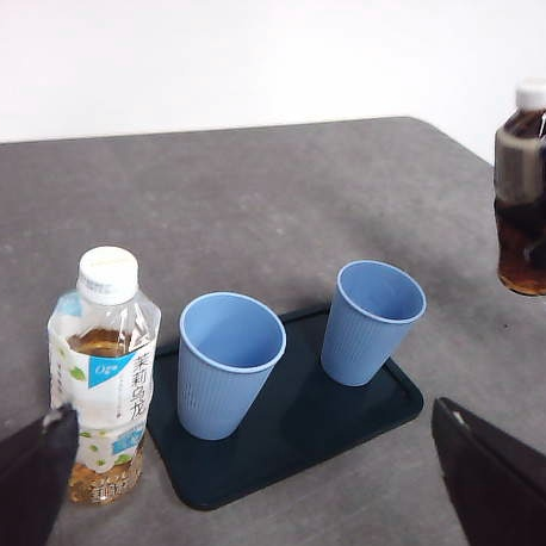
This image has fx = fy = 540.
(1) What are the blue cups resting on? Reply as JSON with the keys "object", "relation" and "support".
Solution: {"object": "blue cups", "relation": "on", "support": "dark tray"}
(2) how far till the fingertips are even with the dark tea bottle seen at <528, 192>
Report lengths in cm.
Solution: 34.2 centimetres
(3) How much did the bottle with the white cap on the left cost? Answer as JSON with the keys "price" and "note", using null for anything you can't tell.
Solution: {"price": null, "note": "The price can't be told from the photo."}
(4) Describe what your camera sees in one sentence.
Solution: Two blue cups stand on a dark tray on a grey table, with a labelled bottle of amber drink to the left, a bottle of dark liquid at the right edge, and dark gripper fingers at the lower sides.
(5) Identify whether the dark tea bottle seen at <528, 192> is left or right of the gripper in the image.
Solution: right
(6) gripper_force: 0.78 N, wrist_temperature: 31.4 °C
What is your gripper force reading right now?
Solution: 0.78 N
